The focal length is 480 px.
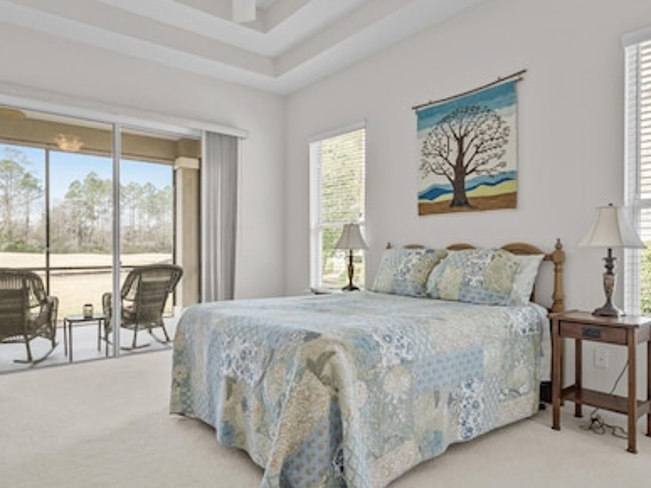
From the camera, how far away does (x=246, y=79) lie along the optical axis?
5.18 metres

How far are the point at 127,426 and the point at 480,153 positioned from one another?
3.06 metres

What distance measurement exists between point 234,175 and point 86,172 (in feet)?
4.94

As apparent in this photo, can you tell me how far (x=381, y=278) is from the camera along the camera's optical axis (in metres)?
3.87

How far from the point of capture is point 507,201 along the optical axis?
3.50 meters

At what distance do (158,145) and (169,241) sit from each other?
971 mm

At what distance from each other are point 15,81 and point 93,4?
90 centimetres

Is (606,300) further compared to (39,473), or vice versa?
(606,300)

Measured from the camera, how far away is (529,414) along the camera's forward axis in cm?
287

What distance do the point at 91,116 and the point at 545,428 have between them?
4.34 m

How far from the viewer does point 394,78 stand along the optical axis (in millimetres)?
4389

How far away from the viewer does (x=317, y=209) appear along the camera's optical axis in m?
5.33

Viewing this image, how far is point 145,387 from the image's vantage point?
11.4ft

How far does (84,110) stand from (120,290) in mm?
1667

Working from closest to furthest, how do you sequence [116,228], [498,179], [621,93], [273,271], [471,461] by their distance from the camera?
[471,461], [621,93], [498,179], [116,228], [273,271]

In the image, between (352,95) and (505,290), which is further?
(352,95)

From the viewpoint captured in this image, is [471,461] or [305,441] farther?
[471,461]

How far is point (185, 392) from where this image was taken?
279 centimetres

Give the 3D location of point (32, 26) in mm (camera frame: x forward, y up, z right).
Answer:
(3880, 1783, -2408)

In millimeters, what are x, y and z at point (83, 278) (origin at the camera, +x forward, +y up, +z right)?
(4292, -319, -2231)

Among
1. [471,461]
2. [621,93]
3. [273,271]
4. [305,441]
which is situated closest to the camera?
[305,441]

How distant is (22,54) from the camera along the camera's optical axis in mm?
3907

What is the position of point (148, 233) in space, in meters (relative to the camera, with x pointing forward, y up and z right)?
(4.69, 0.10, -1.76)
